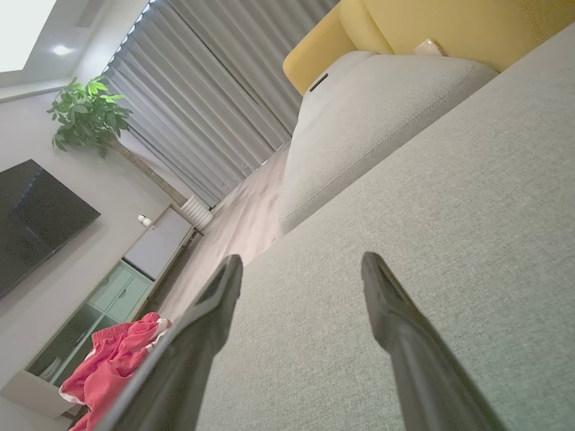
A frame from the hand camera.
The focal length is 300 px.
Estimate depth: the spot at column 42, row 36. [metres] Roughly 2.96 metres.
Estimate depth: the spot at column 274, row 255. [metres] Roughly 0.46 metres.
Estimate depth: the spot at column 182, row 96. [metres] Roughly 3.82 metres.
